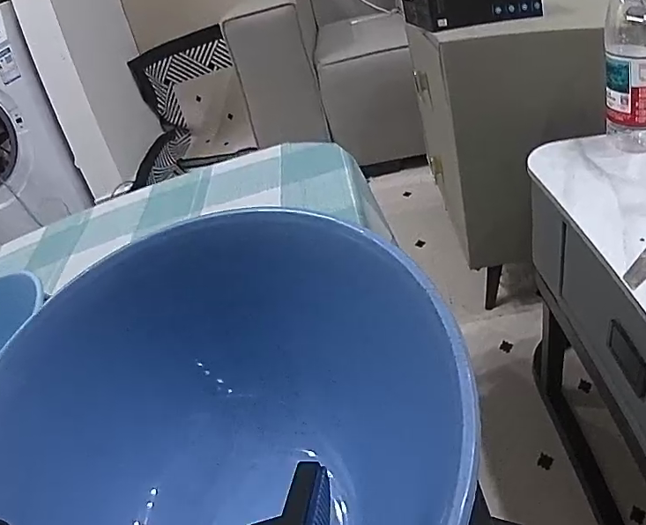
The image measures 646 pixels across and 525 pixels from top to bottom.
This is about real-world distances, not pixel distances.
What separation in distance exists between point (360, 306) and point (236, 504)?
0.292 feet

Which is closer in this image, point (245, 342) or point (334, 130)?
point (245, 342)

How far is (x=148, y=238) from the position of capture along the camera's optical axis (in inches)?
7.66

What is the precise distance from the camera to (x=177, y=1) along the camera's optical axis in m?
1.85

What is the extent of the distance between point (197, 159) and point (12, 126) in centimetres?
68.9

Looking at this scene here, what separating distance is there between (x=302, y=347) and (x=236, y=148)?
1.80m

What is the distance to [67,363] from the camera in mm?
186

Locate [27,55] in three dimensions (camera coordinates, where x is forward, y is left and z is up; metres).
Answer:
(1.427, 0.930, 0.677)

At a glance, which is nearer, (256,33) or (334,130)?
(256,33)

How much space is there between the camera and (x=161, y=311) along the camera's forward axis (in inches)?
7.78

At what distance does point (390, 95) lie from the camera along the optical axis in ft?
4.21

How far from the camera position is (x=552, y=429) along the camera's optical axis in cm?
70.3

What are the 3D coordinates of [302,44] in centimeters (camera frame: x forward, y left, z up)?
(122.0, 5.7, 52.4)

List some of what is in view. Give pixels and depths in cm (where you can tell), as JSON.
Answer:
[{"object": "checked tablecloth", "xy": [216, 179], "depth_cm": 55.0}, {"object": "water bottle", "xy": [630, 64]}, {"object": "large blue bowl", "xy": [198, 408], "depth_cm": 19.9}]

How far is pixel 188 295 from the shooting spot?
0.645ft

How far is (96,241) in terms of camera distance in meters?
0.52

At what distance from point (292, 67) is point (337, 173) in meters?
0.87

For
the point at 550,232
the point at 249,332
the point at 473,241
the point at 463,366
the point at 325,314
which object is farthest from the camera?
the point at 473,241
